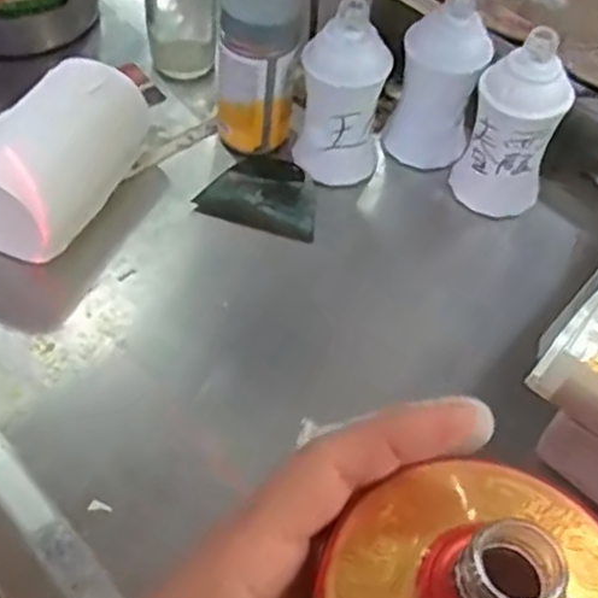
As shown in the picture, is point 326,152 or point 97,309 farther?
point 326,152

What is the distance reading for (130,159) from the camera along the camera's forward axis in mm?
528

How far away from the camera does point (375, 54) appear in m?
0.484

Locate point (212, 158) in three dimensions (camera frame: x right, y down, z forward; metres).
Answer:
(-0.064, -0.103, 0.569)

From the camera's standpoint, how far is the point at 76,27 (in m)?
0.629

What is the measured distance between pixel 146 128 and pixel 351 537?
38.4 cm

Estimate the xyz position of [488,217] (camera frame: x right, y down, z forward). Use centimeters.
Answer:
(12.9, -5.5, 53.3)

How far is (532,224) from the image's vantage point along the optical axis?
538mm

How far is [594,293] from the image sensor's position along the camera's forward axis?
1.325 ft

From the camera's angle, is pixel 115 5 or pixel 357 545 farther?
pixel 115 5

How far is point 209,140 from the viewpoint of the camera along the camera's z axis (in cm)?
56.8

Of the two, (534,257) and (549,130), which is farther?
(534,257)

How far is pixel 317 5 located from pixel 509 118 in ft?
0.537

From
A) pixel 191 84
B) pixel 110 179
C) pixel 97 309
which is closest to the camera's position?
pixel 97 309

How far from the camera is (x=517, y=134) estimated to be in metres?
0.488

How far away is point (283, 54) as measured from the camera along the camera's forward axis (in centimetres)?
49.7

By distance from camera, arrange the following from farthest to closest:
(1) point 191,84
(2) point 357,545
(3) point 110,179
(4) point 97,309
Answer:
(1) point 191,84
(3) point 110,179
(4) point 97,309
(2) point 357,545

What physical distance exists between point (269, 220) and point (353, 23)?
0.132 meters

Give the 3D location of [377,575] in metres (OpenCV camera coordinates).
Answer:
(0.021, 0.074, 0.204)

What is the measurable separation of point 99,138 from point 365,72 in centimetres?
17.6

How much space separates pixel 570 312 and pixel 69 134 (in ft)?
1.035

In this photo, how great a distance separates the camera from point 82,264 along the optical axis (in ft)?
1.657

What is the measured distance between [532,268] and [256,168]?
20.3 cm
